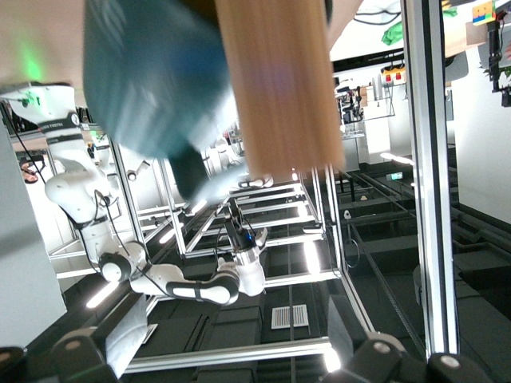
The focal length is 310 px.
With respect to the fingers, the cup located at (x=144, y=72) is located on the left.
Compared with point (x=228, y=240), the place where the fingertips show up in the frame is lower.
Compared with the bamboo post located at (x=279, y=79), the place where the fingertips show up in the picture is lower.
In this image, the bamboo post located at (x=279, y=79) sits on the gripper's right.
